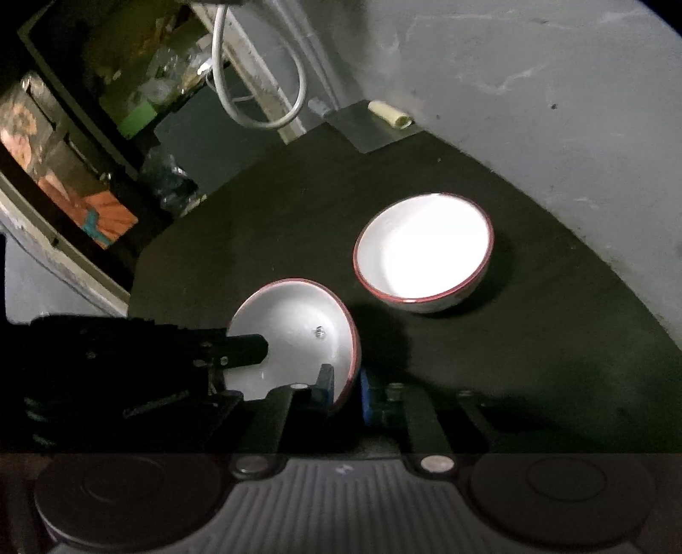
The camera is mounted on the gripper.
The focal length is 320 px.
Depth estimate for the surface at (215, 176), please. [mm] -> 1047
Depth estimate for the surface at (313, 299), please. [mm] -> 181
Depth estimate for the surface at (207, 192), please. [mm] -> 1080
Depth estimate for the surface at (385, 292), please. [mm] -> 184
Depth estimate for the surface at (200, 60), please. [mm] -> 882
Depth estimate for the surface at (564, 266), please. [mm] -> 174
